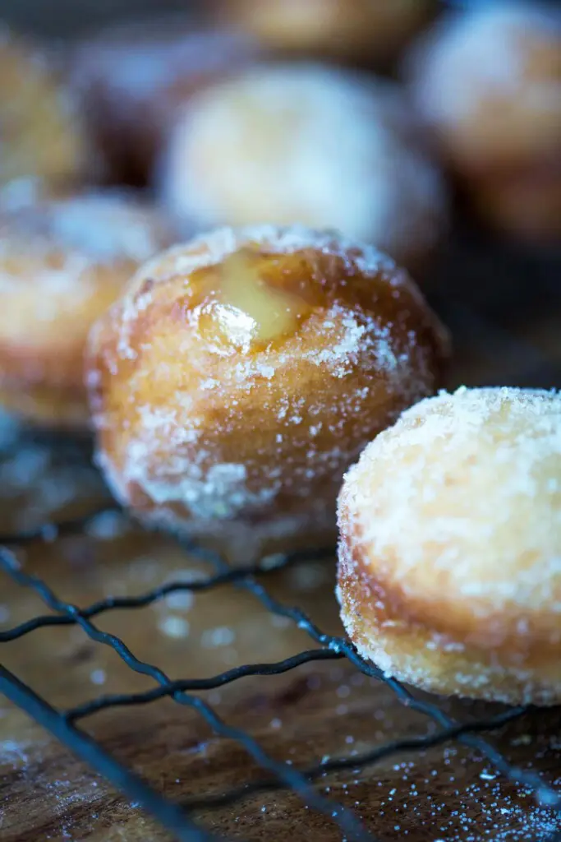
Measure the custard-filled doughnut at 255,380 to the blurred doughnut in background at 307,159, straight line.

~11.9 centimetres.

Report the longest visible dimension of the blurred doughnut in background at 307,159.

~7.1 centimetres.

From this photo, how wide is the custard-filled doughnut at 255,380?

~6.5 centimetres.

